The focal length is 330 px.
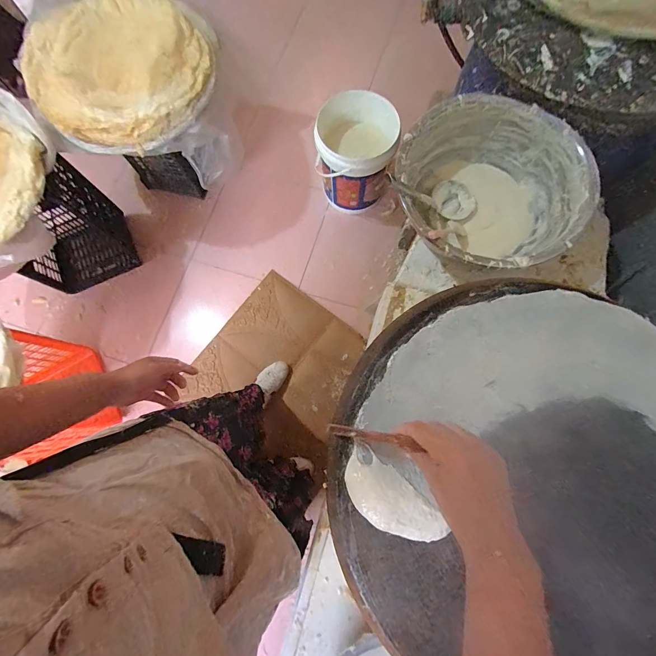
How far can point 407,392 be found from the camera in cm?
44.8

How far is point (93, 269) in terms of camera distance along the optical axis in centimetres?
143.2

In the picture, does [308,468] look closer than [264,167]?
Yes

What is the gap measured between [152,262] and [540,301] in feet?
4.77

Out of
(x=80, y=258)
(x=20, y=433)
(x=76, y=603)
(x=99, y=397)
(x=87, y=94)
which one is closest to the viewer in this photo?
(x=76, y=603)

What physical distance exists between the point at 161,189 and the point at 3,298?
0.78m

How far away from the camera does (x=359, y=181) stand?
1252 mm

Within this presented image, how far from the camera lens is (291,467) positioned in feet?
3.96

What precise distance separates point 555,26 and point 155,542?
107.9 centimetres

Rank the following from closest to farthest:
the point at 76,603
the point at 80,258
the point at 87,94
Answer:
the point at 76,603
the point at 87,94
the point at 80,258

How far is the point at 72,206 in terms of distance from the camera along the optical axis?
4.268 ft

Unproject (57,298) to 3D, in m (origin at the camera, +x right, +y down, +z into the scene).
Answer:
(-1.154, -0.125, 1.405)

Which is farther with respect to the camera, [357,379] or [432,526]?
[357,379]

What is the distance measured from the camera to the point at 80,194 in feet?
4.22

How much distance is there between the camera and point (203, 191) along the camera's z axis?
1.45 m

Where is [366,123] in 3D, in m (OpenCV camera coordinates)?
(0.151, -0.804, 1.299)

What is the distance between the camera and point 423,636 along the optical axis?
0.39 m

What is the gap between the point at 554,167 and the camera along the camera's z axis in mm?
761

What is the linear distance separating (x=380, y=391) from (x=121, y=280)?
1.40 metres

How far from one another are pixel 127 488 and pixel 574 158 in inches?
39.18

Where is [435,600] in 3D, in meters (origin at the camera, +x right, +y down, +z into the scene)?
(0.128, 0.325, 0.394)

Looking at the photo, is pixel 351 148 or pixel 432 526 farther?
pixel 351 148

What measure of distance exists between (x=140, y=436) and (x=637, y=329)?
0.75 m
